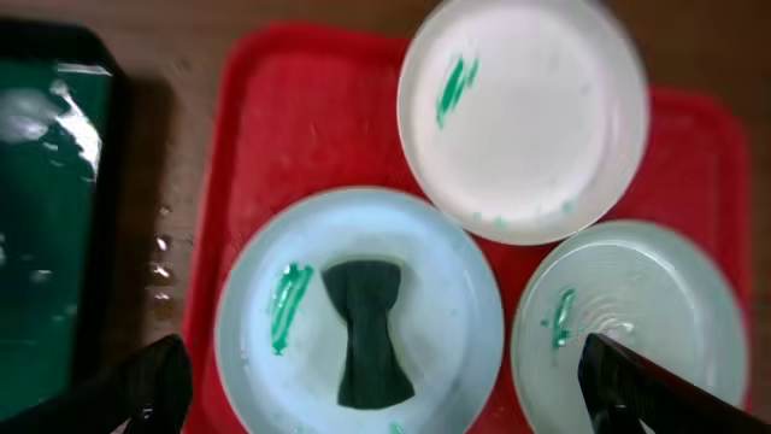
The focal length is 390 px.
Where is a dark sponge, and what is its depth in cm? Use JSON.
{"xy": [368, 332], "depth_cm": 24.1}
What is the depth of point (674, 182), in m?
0.317
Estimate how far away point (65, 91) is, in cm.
25.9
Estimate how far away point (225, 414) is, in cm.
25.5
